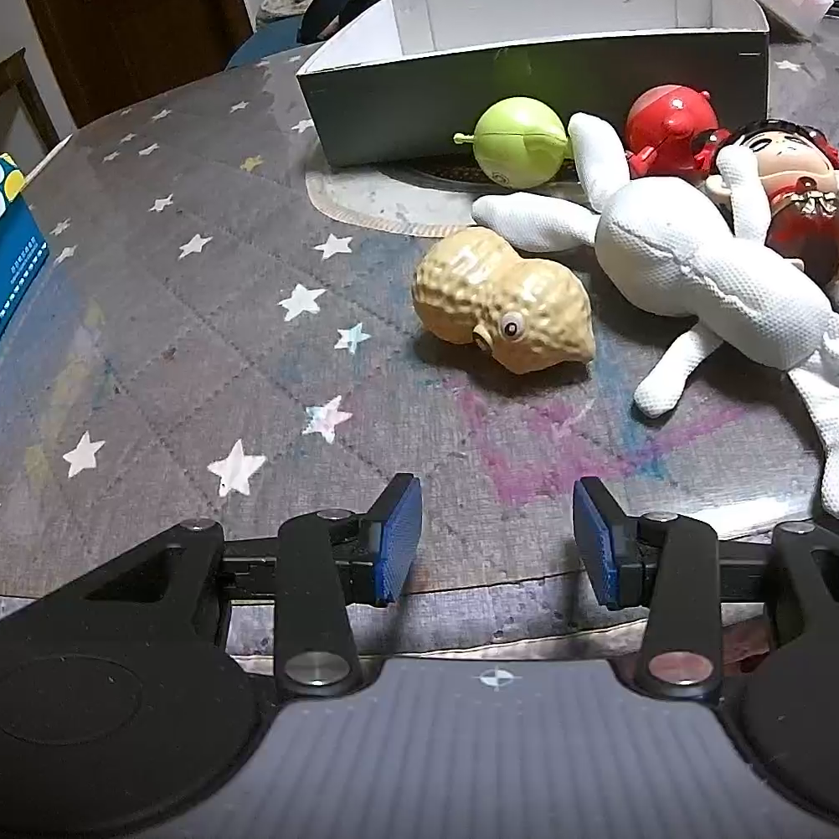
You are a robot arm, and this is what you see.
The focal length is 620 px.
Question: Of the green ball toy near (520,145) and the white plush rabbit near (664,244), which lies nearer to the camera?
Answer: The white plush rabbit.

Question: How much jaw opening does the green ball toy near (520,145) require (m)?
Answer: ~0.049 meters.

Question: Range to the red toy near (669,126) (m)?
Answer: ~0.282 meters.

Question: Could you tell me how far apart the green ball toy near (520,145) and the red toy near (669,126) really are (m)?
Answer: ~0.074 meters.

